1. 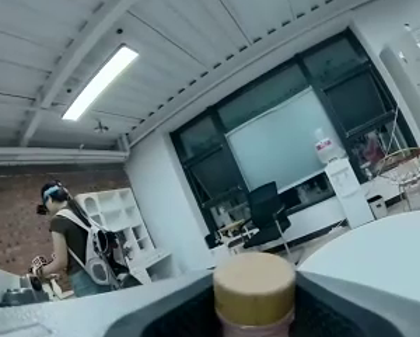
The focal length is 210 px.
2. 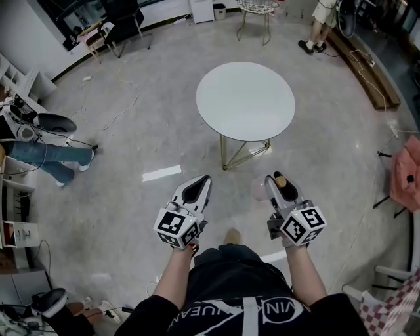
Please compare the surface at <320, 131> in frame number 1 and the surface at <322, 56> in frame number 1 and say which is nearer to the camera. the surface at <320, 131> in frame number 1
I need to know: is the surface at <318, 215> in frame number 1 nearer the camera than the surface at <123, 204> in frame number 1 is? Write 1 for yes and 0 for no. 1
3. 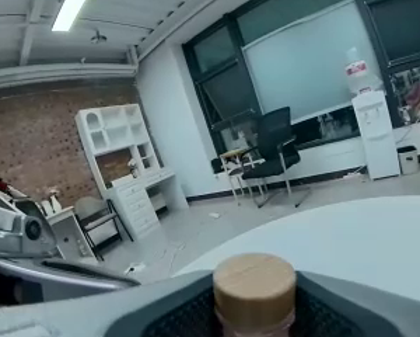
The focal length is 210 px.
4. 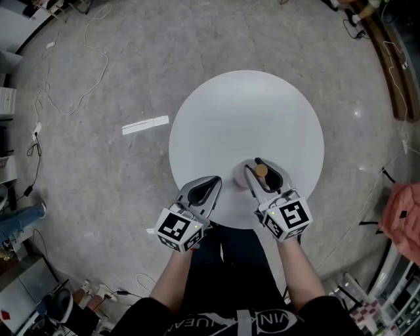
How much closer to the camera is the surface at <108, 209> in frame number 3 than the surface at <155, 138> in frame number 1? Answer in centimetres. 97 cm
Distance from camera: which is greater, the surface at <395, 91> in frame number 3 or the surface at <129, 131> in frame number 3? the surface at <129, 131> in frame number 3
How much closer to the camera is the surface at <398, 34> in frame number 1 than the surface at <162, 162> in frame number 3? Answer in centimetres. 228 cm
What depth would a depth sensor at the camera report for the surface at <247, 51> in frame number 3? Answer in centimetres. 273 cm
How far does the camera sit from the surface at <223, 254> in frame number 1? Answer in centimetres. 328 cm
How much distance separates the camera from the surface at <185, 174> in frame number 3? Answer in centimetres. 367 cm
